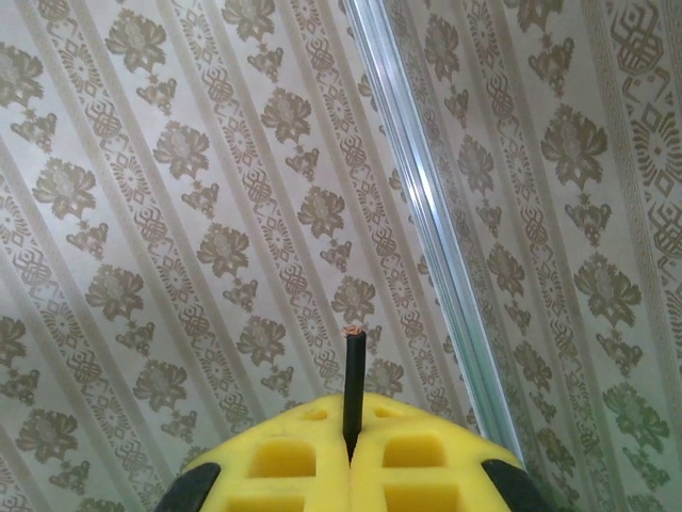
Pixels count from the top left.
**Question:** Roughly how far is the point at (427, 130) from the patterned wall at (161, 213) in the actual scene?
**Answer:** Roughly 360 millimetres.

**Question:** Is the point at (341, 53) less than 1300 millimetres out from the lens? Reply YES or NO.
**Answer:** YES

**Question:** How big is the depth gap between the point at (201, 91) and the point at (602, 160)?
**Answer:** 189 millimetres behind.

